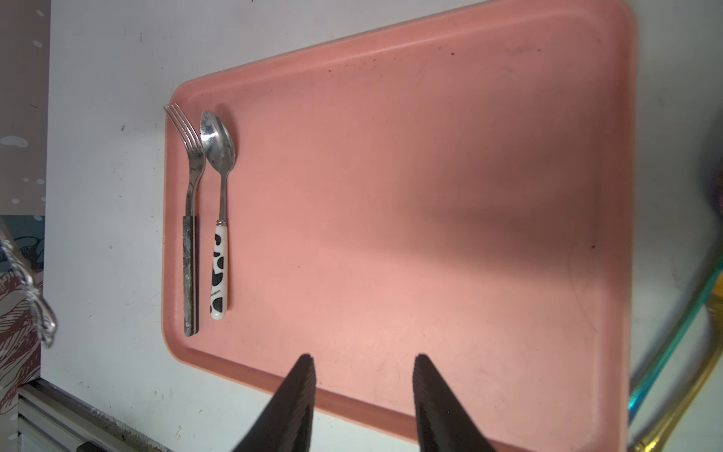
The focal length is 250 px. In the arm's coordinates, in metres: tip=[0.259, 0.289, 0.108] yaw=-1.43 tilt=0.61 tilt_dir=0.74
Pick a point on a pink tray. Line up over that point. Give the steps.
Pink tray: at (430, 179)
Spot straight below the gripper: (413, 303)
Offset right in the picture ≈ 0.012 m
Offset up in the picture ≈ 0.083 m
Picture right, in the arm's axes = (cos(yaw), sin(yaw)) = (cos(-1.43), sin(-1.43)) = (0.140, -0.990)
Picture up, in the arm's axes = (-sin(yaw), cos(yaw)) = (0.990, 0.140)
Move = offset right × picture right + offset up × picture up = 0.012 × (0.140, -0.990) + 0.083 × (0.990, 0.140) = (0.084, 0.000) m
Goal = tip + move = (0.259, 0.289) + (0.084, 0.000) = (0.343, 0.289) m
Length of the move = √(0.084² + 0.000²) = 0.084 m
Already lined up (within 0.02 m)? 0.084 ≥ 0.02, so no
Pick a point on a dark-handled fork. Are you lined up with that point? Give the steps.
Dark-handled fork: at (192, 142)
Spot straight below the gripper: (413, 303)
Offset right in the picture ≈ -0.229 m
Offset up in the picture ≈ 0.133 m
Picture right, in the arm's axes = (cos(yaw), sin(yaw)) = (cos(-1.43), sin(-1.43)) = (0.140, -0.990)
Picture up, in the arm's axes = (-sin(yaw), cos(yaw)) = (0.990, 0.140)
Move = offset right × picture right + offset up × picture up = -0.229 × (0.140, -0.990) + 0.133 × (0.990, 0.140) = (0.100, 0.245) m
Goal = tip + move = (0.259, 0.289) + (0.100, 0.245) = (0.359, 0.534) m
Length of the move = √(0.100² + 0.245²) = 0.265 m
Lined up (within 0.02 m)? 0.265 ≥ 0.02, so no
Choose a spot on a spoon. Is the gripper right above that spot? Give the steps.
Spoon: at (217, 142)
Spot straight below the gripper: (413, 303)
Offset right in the picture ≈ -0.179 m
Offset up in the picture ≈ 0.124 m
Picture right, in the arm's axes = (cos(yaw), sin(yaw)) = (cos(-1.43), sin(-1.43)) = (0.140, -0.990)
Picture up, in the arm's axes = (-sin(yaw), cos(yaw)) = (0.990, 0.140)
Move = offset right × picture right + offset up × picture up = -0.179 × (0.140, -0.990) + 0.124 × (0.990, 0.140) = (0.098, 0.195) m
Goal = tip + move = (0.259, 0.289) + (0.098, 0.195) = (0.357, 0.484) m
Length of the move = √(0.098² + 0.195²) = 0.218 m
Lined up (within 0.02 m)? 0.218 ≥ 0.02, so no
